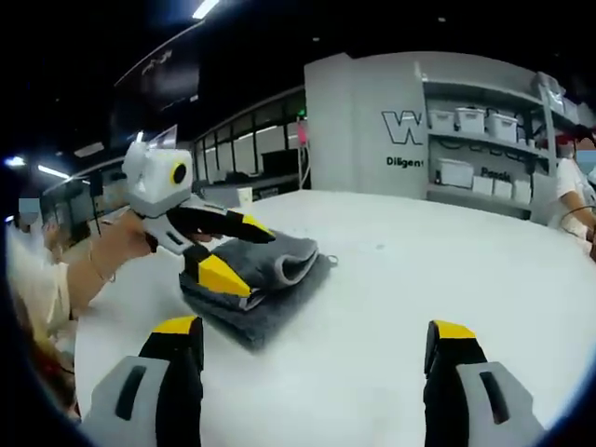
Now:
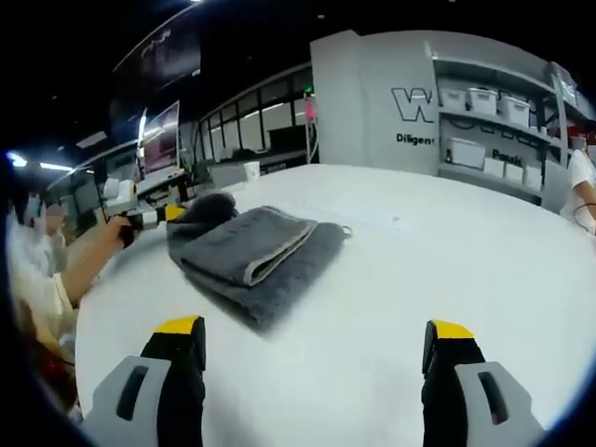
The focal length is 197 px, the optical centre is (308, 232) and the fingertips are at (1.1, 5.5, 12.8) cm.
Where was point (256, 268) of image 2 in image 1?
[251, 294]
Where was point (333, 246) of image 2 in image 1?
[321, 274]
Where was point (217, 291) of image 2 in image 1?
[214, 314]
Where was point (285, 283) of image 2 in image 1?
[277, 308]
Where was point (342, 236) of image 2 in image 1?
[329, 264]
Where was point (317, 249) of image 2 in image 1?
[305, 277]
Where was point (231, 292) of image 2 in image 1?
[227, 316]
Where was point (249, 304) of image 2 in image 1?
[244, 326]
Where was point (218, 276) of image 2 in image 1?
[215, 301]
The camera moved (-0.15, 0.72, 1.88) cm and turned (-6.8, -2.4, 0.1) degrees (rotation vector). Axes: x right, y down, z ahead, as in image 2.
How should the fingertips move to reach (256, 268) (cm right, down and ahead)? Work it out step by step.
In image 1: (251, 294)
Lens distortion: small
Corrected for the turn = (251, 294) rotated by (6.8, 2.4, -0.1) degrees = (261, 269)
Shift in x = 261 - 256 = 5 px, too small to triangulate
Depth by eye: about 18.5 cm
Right of the camera: about -5.1 cm
Down from the camera: about 3.5 cm
Offset = (right, down, depth) - fingertips = (-5.1, 3.5, 18.5) - (1.1, 5.5, 12.8) = (-6.2, -2.0, 5.7) cm
Would the fingertips close on that exact spot? no
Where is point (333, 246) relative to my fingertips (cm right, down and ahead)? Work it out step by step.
In image 1: (321, 274)
Lens distortion: small
Corrected for the turn = (321, 274) rotated by (6.8, 2.4, -0.1) degrees = (329, 250)
Shift in x = 329 - 333 = -4 px, too small to triangulate
Depth by eye: about 26.2 cm
Right of the camera = (x - centre x) * depth / focal length = (333 - 308) * 26.2 / 197 = 3.3 cm
Down from the camera = (y - centre y) * depth / focal length = (246 - 232) * 26.2 / 197 = 1.9 cm
Offset = (right, down, depth) - fingertips = (3.3, 1.9, 26.2) - (1.1, 5.5, 12.8) = (2.2, -3.6, 13.4) cm
Would the fingertips close on that exact spot? no
